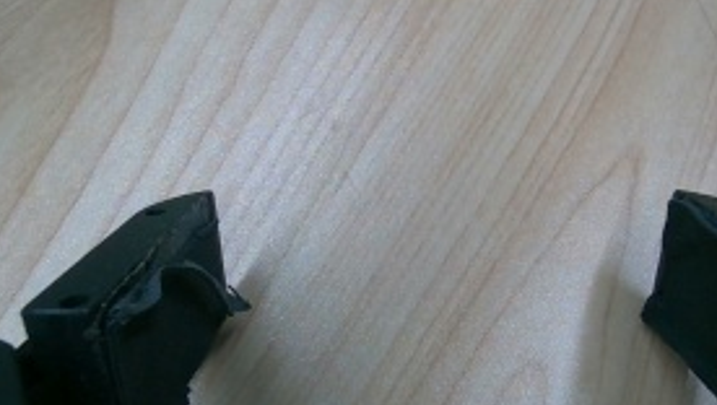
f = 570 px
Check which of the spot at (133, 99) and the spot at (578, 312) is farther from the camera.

The spot at (133, 99)

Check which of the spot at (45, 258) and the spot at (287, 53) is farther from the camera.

The spot at (287, 53)

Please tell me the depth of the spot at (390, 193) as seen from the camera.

About 0.112 m

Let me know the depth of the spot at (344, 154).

About 0.117 m

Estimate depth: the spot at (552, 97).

About 0.121 m

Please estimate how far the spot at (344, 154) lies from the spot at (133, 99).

About 0.048 m

